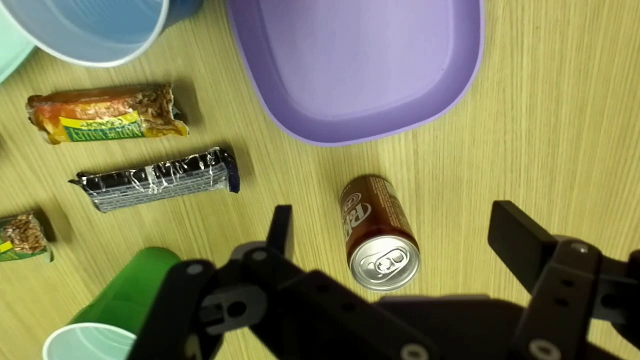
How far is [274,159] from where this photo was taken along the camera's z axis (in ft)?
1.16

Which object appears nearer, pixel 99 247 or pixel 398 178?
pixel 398 178

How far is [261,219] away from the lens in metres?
0.38

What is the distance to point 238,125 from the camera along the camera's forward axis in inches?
13.34

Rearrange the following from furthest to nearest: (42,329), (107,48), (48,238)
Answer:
1. (42,329)
2. (48,238)
3. (107,48)

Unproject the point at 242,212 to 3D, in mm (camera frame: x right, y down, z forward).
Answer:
(-83, 33, 380)

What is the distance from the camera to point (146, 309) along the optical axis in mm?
318

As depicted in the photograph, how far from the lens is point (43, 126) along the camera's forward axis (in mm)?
312

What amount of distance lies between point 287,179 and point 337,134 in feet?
0.23

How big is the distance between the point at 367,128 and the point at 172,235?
23.5cm

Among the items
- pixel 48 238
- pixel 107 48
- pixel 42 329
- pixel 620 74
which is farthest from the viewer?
pixel 42 329

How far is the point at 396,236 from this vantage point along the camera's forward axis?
0.29m

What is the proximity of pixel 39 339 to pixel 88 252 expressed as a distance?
163 mm

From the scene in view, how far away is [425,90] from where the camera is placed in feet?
1.07

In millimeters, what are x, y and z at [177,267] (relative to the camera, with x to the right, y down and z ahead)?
(-43, 26, 108)

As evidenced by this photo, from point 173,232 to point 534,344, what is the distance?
0.38 meters

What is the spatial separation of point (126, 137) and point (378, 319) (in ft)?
1.01

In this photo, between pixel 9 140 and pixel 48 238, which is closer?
pixel 9 140

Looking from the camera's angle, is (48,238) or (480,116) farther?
(48,238)

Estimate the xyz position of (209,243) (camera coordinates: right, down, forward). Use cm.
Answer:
(-12.2, 6.8, 39.6)

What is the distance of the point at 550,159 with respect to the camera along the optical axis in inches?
14.06

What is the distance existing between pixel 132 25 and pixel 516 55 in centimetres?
29.8

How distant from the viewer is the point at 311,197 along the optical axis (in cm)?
37.3
